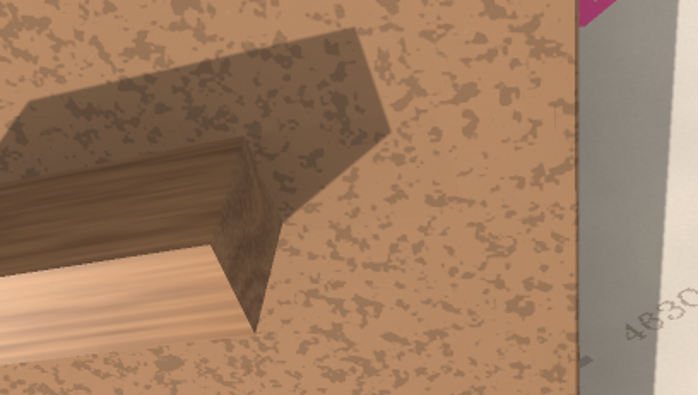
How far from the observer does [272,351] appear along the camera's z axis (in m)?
0.26

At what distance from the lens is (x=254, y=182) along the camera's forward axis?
22.2 centimetres

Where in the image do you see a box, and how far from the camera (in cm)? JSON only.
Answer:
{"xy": [170, 31], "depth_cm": 20.6}

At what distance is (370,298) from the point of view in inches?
9.67

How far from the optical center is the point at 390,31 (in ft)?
0.66

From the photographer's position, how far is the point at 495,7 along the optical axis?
196 millimetres

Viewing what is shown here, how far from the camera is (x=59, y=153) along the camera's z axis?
0.751ft

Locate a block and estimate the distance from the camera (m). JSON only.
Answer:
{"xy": [103, 259], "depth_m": 0.202}

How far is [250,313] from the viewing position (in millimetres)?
209

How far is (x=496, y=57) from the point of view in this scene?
20.3cm
